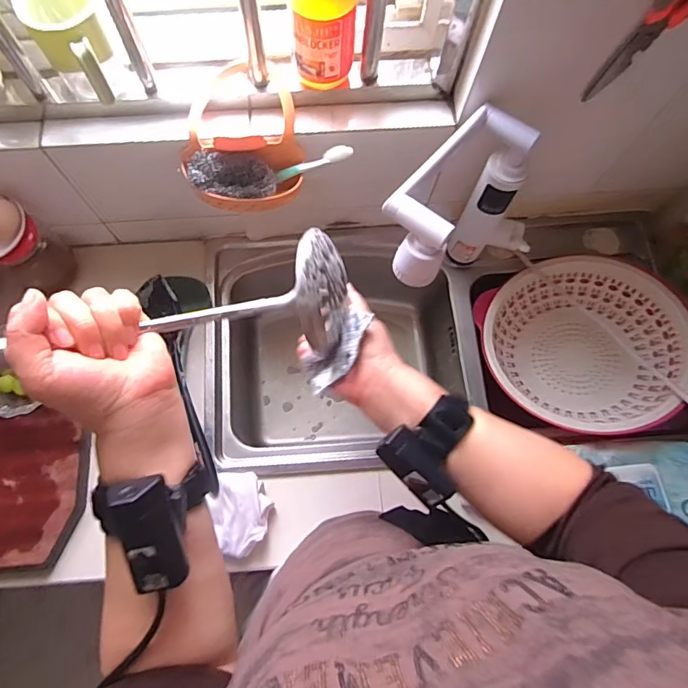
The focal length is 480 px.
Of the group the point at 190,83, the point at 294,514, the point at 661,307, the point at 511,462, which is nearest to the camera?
the point at 511,462

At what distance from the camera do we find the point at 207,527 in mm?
349

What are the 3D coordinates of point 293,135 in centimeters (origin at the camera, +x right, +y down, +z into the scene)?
(-6.3, -25.5, 57.4)

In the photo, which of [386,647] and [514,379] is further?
[514,379]

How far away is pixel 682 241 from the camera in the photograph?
2.522 ft

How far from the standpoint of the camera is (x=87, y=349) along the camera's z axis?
0.300m

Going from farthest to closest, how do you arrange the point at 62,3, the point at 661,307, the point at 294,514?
1. the point at 661,307
2. the point at 294,514
3. the point at 62,3

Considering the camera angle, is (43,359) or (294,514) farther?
(294,514)

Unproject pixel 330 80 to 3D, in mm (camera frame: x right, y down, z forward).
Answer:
(-16, -302, 539)

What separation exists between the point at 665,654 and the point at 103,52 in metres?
0.656

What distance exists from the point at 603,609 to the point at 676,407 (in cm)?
51.8

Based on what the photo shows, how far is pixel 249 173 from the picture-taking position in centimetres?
58.3

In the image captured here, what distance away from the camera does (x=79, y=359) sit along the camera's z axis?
0.291 meters

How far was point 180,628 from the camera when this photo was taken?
320mm

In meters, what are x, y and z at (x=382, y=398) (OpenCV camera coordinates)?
(0.035, 0.050, 0.443)

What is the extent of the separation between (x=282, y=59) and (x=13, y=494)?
0.675m

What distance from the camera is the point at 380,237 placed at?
0.796 m

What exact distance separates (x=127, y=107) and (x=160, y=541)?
0.530 metres

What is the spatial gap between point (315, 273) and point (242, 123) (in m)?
0.289

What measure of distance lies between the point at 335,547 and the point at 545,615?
0.260 meters

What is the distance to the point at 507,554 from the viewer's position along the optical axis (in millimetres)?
302

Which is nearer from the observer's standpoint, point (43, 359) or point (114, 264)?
point (43, 359)

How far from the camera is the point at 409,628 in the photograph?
0.273m
